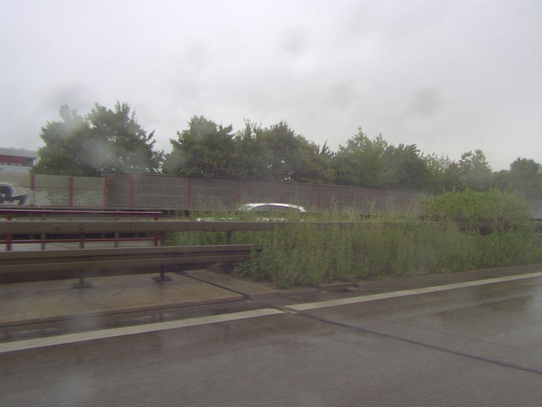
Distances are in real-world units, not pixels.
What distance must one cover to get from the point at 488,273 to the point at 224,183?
2179 centimetres

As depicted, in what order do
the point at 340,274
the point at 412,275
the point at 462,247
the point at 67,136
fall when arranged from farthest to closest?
1. the point at 67,136
2. the point at 462,247
3. the point at 412,275
4. the point at 340,274

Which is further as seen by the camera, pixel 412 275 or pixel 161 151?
pixel 161 151

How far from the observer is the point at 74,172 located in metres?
24.9

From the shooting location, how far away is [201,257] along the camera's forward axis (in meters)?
6.91

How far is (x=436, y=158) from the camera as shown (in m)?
44.2

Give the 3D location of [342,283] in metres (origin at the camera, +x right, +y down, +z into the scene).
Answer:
(1.46, 1.57, 7.54)

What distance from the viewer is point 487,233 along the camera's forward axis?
34.6 ft

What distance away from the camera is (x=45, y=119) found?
25.1m

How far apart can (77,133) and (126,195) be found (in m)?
5.09

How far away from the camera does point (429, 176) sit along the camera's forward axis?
1695 inches

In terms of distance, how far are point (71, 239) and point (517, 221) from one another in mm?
12989

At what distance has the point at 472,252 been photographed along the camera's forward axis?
990cm

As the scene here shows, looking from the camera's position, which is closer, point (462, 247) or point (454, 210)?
point (462, 247)

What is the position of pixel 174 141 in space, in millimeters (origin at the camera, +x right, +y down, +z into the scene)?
(-7603, -4757, 29742)

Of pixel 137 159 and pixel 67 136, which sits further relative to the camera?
pixel 137 159

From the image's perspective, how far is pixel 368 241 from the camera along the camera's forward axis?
27.3ft

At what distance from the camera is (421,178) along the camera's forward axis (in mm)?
40642

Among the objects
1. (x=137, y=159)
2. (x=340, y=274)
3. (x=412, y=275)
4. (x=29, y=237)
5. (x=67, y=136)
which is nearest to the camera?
(x=29, y=237)

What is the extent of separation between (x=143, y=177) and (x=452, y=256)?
22.1 meters

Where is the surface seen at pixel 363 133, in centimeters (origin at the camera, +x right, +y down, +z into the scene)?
(1064, -771, 4233)

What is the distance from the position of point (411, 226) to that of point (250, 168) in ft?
73.2

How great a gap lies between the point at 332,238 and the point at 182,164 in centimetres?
2131
